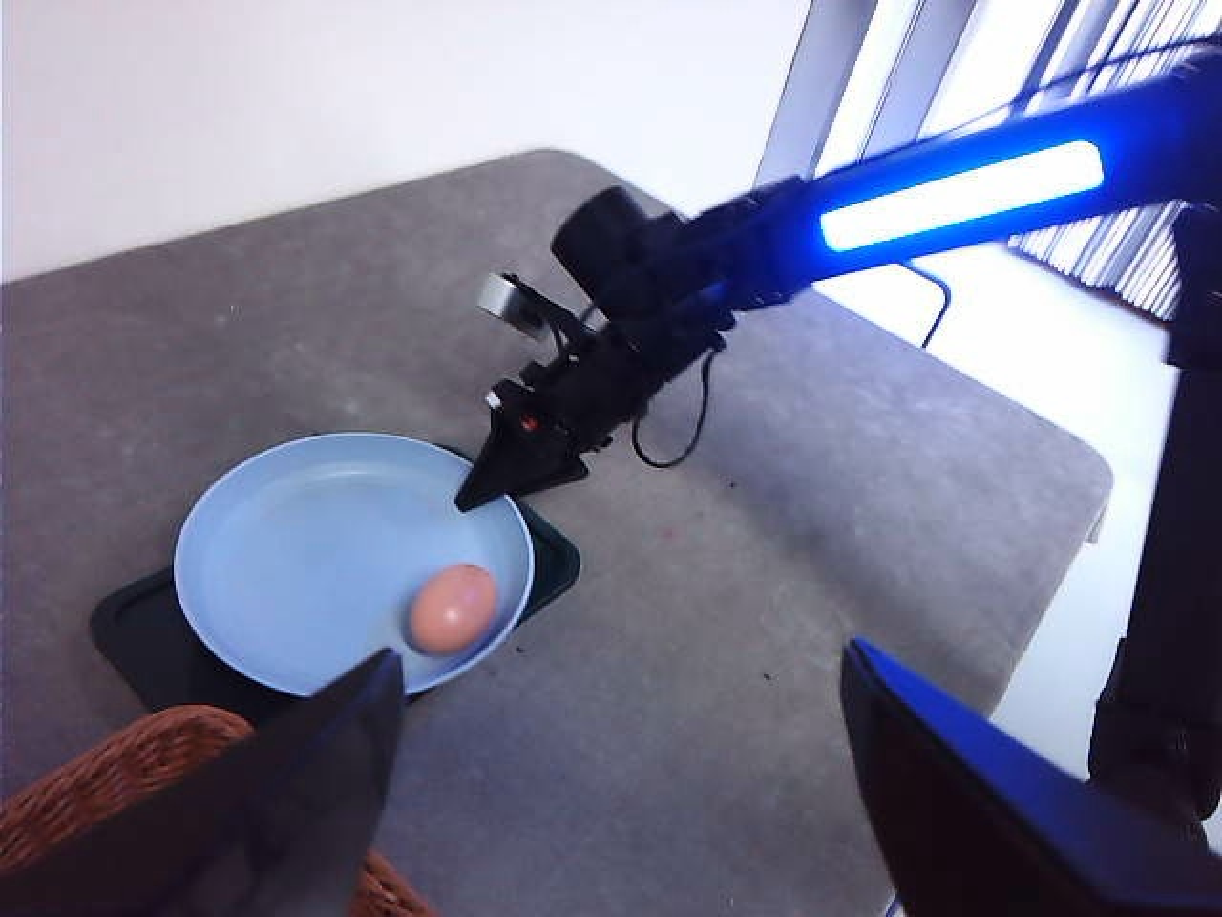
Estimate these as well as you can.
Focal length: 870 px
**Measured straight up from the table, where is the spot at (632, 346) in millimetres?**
It's 188mm up.

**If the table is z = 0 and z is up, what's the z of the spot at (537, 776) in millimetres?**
Its height is 0mm.

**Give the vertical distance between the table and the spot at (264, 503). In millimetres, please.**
Its height is 19mm.

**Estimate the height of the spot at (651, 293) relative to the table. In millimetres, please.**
Its height is 223mm.

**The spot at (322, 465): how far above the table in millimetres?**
It's 23mm up.

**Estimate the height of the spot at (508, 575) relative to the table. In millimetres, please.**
Its height is 24mm.

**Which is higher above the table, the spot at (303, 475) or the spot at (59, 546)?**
It's the spot at (303, 475).

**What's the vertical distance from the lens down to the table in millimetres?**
The camera is at 465mm.

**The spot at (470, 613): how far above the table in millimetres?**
It's 40mm up.

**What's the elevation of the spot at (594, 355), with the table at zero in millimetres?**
It's 168mm up.

